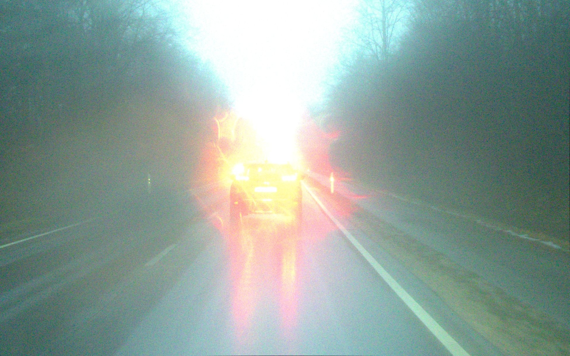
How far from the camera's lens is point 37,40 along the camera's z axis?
217 ft

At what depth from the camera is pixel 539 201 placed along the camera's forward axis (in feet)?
121

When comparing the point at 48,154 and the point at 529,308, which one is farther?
the point at 48,154

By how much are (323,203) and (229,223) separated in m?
2.22

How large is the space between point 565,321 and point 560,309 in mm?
698

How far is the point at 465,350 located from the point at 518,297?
13.0 feet

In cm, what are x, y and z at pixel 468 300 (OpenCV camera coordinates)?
(211, 142, 1155)

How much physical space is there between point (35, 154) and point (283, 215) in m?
22.0

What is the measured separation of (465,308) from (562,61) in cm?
2341

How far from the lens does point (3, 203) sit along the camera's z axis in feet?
122

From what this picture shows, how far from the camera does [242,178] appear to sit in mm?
23459

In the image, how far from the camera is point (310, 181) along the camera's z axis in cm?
2346

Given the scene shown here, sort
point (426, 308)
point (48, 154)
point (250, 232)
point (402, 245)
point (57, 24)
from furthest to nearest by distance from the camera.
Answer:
point (57, 24)
point (48, 154)
point (250, 232)
point (402, 245)
point (426, 308)

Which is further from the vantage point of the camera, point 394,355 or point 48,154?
point 48,154

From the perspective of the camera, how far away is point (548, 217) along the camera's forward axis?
3385cm

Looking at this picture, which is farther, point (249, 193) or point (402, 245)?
point (249, 193)

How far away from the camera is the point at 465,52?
151 feet

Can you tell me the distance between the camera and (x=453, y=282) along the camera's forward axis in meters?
13.5

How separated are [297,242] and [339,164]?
1034 inches

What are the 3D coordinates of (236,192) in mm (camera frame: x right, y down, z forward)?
(-1077, 403, 23437)

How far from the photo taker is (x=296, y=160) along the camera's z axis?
23.5 metres

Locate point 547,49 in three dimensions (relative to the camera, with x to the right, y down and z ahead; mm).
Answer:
(9055, -4260, 34824)

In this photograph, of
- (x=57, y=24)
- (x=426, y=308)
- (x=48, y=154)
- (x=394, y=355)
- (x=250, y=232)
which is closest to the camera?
(x=394, y=355)
